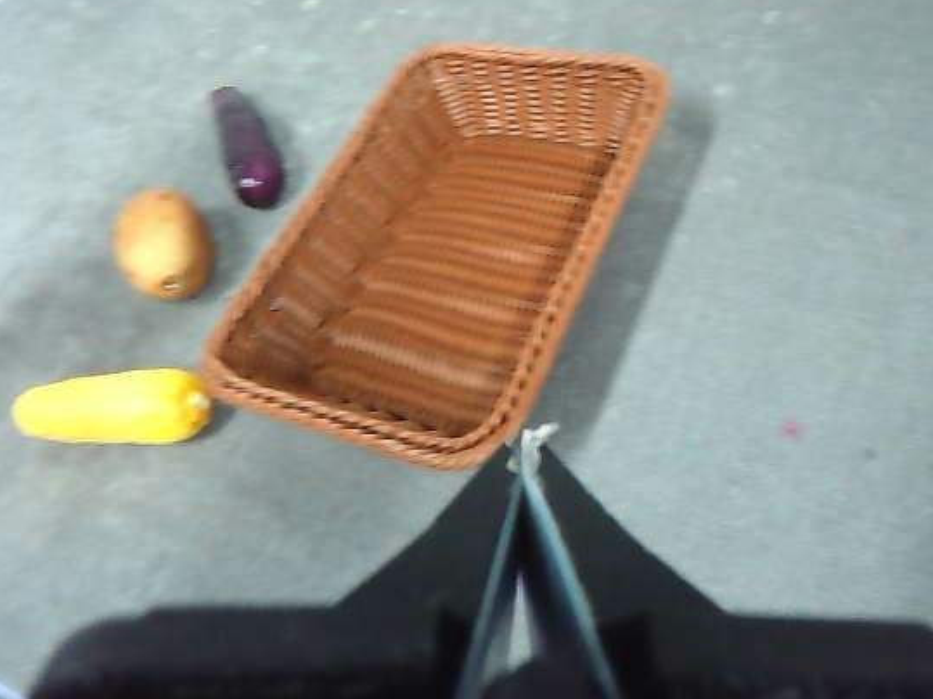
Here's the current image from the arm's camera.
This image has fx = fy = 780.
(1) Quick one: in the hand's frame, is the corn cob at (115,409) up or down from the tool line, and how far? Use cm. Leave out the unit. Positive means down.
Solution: 14.0
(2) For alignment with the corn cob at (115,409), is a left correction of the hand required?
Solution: Yes.
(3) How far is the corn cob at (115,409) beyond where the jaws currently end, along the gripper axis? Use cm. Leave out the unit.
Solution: 27.6
